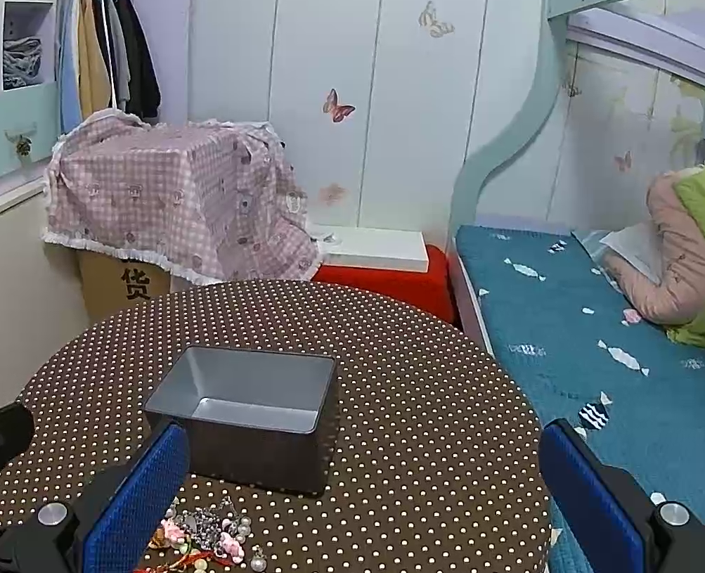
In this picture, how far from the camera is the spot at pixel 485,129?
(A) 1 ft
(B) 3 ft
(C) 5 ft
(D) 2 ft
=> (C)
Less than 3 ft from the camera: is that where the spot at pixel 668,197 is?
(A) Yes
(B) No
=> (B)
does the spot at pixel 646,259 sit further than 2 ft away from the lens
(A) No
(B) Yes
=> (B)
Need to know if the spot at pixel 454,62 is further from the camera than the spot at pixel 532,467.
(A) Yes
(B) No
=> (A)
depth of the spot at pixel 98,285
(A) 7 ft
(B) 2 ft
(C) 4 ft
=> (C)
Based on this photo, what's the distance between the spot at pixel 532,467 and the spot at pixel 646,259?
(A) 3 ft
(B) 1 ft
(C) 4 ft
(D) 2 ft
=> (C)
please estimate depth for the spot at pixel 483,58
(A) 10 ft
(B) 19 ft
(C) 39 ft
(D) 5 ft
=> (D)
What distance is there between the spot at pixel 98,285 and the spot at pixel 454,62?
(A) 1 ft
(B) 5 ft
(C) 3 ft
(D) 2 ft
=> (B)
